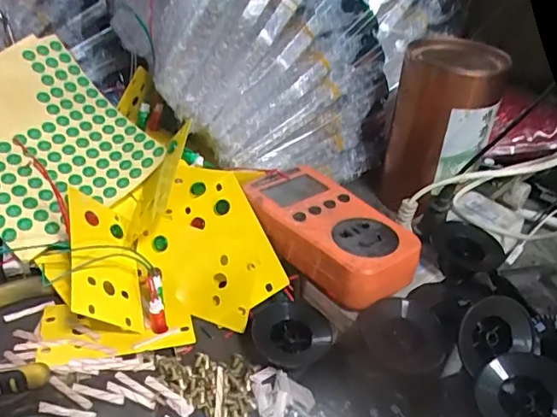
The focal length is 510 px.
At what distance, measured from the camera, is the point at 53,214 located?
1.189ft

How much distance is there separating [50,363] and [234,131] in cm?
22.0

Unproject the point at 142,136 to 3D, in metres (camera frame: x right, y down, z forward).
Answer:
(-0.108, -0.057, 0.409)

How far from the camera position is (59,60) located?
42.8cm

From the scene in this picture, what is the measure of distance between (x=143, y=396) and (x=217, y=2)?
0.912ft

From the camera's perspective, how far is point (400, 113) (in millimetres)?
455

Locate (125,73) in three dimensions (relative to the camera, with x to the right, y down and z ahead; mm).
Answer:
(-186, -164, 623)

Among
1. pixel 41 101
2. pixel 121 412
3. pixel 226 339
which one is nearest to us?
pixel 121 412

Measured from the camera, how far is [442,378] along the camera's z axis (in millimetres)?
288

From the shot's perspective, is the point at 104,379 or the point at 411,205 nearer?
the point at 104,379

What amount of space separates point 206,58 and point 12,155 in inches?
6.34

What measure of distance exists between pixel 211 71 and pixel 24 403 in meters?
0.264

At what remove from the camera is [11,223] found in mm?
346

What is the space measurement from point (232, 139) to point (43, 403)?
0.238 meters

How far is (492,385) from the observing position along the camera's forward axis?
0.281m

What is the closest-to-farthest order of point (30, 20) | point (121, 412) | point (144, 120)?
1. point (121, 412)
2. point (144, 120)
3. point (30, 20)

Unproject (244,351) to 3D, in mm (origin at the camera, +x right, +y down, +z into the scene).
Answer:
(-21, 90, 323)

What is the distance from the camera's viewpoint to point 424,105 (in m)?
0.436

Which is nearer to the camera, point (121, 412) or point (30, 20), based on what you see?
point (121, 412)

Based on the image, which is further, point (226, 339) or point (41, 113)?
point (41, 113)

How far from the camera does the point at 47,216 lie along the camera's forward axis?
0.360m

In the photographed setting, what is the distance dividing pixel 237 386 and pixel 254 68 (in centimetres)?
24.1

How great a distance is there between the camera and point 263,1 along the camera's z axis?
399mm
